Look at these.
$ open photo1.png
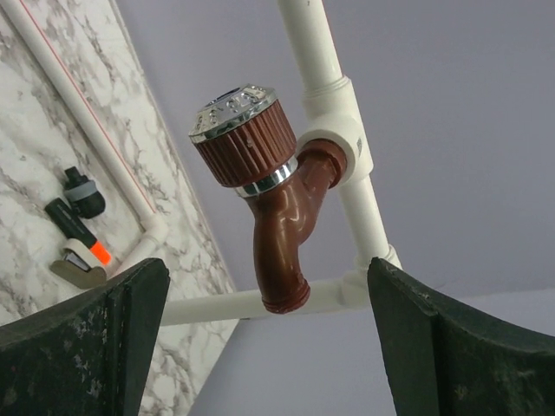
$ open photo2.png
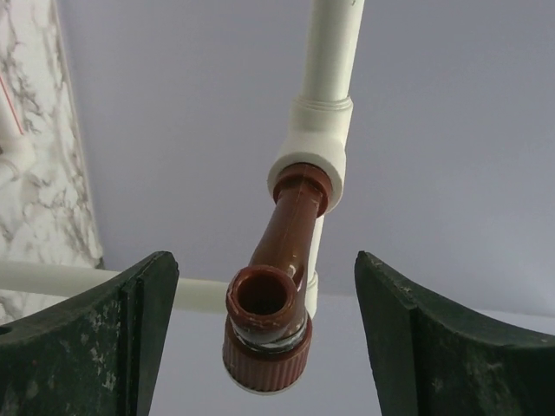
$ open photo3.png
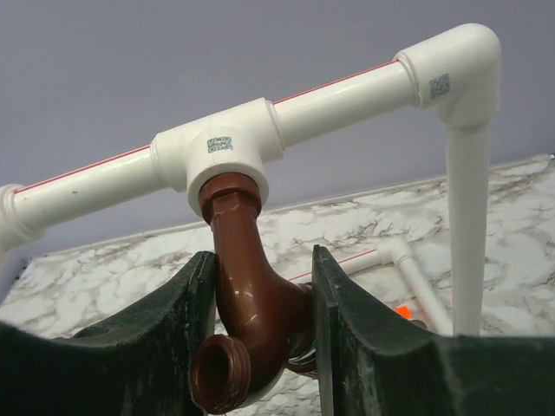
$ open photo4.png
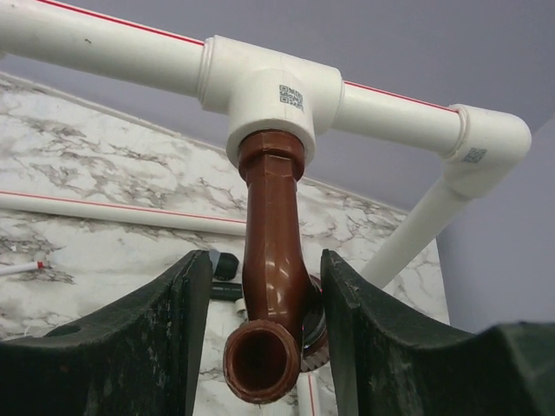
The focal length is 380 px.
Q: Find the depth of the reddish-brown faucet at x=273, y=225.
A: It's roughly 12.8cm from the lens.
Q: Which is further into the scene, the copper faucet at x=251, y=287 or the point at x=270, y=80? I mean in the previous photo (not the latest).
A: That's the point at x=270, y=80.
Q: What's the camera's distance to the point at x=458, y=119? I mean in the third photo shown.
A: 20.4cm.
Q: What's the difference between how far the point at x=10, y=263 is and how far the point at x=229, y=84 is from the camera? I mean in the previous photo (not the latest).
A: The point at x=10, y=263 is 31.3cm farther back.
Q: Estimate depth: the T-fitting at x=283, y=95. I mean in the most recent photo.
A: 15.4cm, roughly.
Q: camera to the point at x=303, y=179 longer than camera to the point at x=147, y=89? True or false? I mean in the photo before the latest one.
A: true
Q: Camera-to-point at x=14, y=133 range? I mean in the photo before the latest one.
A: I'd estimate 66.0cm.
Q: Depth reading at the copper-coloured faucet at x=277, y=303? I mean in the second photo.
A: I'd say 11.3cm.
